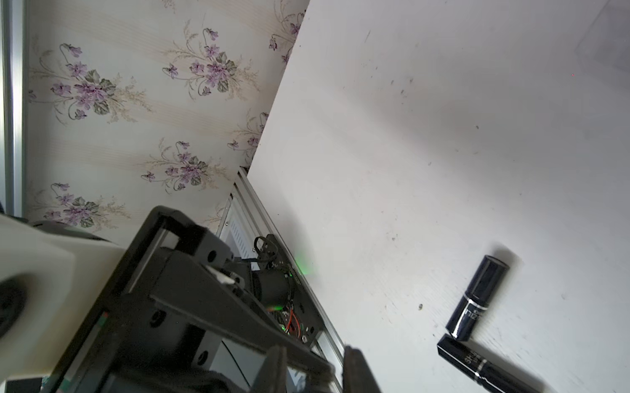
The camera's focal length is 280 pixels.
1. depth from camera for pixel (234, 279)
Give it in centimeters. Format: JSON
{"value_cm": 16.3}
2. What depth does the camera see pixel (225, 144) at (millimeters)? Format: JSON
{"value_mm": 644}
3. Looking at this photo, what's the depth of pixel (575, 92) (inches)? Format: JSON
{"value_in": 8.8}
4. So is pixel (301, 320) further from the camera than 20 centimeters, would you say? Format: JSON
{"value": true}
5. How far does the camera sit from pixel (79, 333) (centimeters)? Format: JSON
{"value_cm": 11.5}
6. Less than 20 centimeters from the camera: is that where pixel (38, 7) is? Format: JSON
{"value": false}
